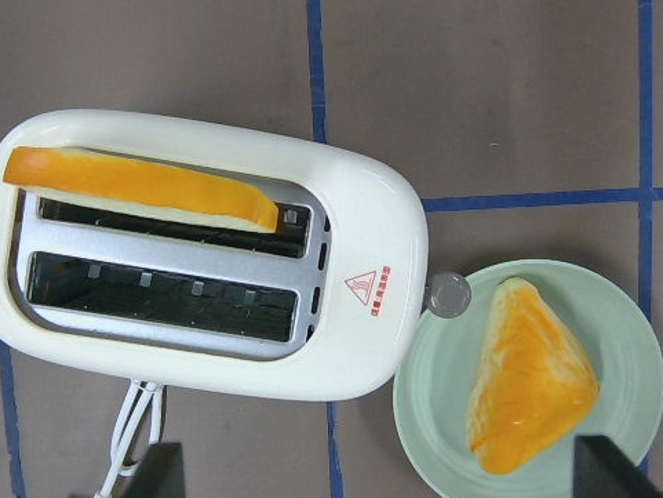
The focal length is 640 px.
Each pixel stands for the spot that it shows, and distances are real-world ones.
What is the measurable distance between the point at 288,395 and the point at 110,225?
12.2 centimetres

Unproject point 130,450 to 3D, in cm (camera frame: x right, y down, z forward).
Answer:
(-15.3, 15.3, 49.2)

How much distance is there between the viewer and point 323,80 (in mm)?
457

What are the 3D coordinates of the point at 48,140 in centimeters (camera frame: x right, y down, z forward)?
(-13.5, -5.2, 30.3)

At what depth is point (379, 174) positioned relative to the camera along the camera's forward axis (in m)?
0.312

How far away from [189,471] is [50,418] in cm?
11.3

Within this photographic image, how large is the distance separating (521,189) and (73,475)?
0.403m

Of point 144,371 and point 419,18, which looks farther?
point 419,18

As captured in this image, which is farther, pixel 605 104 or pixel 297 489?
pixel 297 489

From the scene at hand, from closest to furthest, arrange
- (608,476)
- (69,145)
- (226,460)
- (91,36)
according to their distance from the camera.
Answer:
1. (608,476)
2. (69,145)
3. (91,36)
4. (226,460)

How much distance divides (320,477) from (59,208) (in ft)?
0.976

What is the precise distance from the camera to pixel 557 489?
0.495 m

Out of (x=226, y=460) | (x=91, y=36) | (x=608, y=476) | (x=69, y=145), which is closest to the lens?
(x=608, y=476)

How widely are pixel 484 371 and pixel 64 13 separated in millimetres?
392

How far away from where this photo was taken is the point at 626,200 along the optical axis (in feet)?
1.558

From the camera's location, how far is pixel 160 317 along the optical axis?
1.059ft

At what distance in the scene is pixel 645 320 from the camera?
46.2 centimetres

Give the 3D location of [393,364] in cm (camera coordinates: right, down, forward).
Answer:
(3.1, 5.7, 32.0)

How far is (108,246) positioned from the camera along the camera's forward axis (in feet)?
1.025

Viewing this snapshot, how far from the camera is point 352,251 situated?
1.014 ft

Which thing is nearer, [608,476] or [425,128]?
[608,476]

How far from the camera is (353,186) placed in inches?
12.09

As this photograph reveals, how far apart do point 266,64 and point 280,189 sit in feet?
0.589
